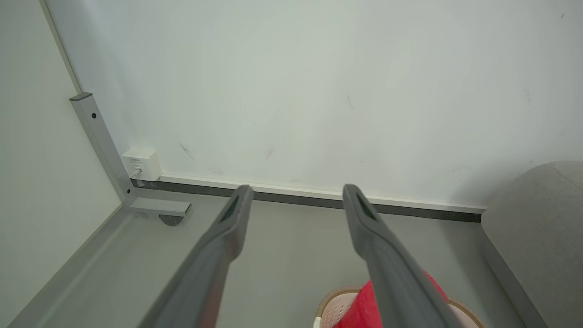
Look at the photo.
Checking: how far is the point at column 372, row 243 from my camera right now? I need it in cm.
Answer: 7.7 cm or so.
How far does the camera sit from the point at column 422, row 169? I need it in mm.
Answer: Maybe 665 mm.
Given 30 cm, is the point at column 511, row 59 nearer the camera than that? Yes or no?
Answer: No.
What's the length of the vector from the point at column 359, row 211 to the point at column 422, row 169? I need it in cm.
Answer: It's about 68.2 cm.
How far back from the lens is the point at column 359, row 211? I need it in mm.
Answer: Estimated at 90 mm.
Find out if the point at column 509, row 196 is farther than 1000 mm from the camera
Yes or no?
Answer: No.
